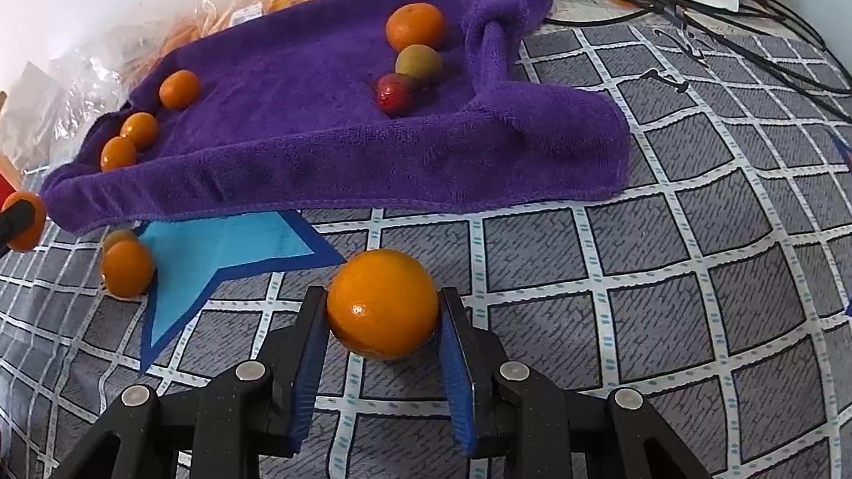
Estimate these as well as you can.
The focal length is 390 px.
The width across the larger orange near (383, 309) works out to 3.2 centimetres.
Between the smooth orange near (418, 24) and the larger orange near (383, 309), the object deeper in the scene is the smooth orange.
